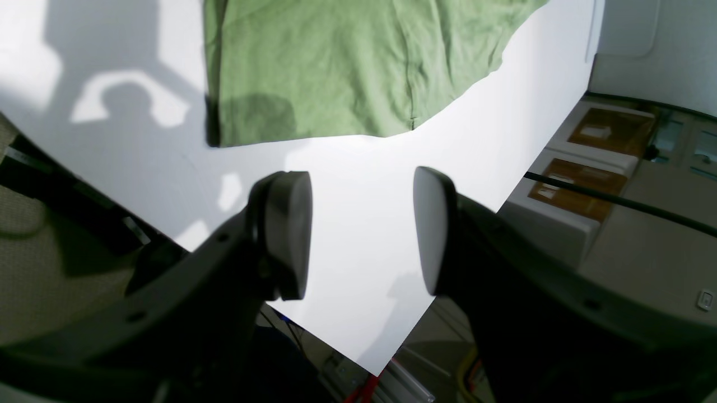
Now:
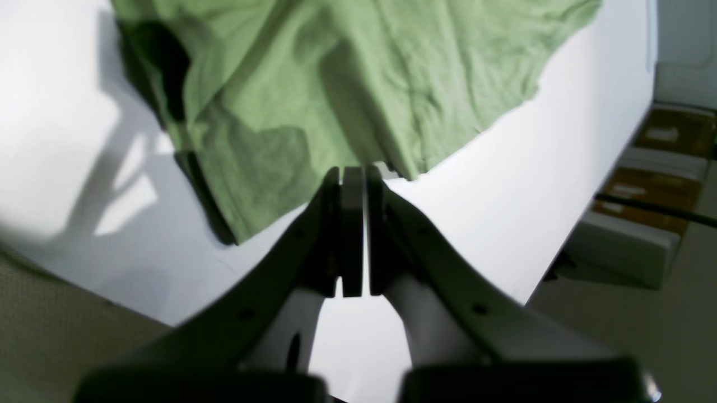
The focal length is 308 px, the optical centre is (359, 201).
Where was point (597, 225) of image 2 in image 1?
[531, 209]
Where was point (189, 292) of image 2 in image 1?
[152, 182]
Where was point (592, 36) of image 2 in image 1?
[542, 18]
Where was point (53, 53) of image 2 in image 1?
out of view
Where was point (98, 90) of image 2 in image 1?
out of view
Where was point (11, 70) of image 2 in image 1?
out of view
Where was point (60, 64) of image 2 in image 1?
out of view
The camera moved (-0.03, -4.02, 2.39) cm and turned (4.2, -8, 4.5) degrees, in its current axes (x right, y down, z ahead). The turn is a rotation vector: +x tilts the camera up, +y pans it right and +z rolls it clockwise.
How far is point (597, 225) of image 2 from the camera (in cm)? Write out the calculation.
In image 1: (531, 209)
Lens distortion: small
Without the rotation = (531, 209) rotated by (-4.2, 8, -4.5) degrees = (594, 217)
Shift in y = 217 - 225 = -8 px, too small to triangulate
Depth ≈ 137.1 cm
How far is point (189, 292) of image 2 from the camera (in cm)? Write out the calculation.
In image 1: (152, 182)
Lens distortion: small
Without the rotation = (152, 182) rotated by (-4.2, 8, -4.5) degrees = (209, 219)
Shift in y = 219 - 292 = -73 px
Pixels from centre = 219 - 201 = 18 px
Depth = (focal length × move down - pixels from centre × move ahead) / shift = (308 × (-4.02) - 18 × 2.39) / (-73) = (-1238.16 - 43.02) / (-73) = -1281.18 / (-73) = 17.6 cm
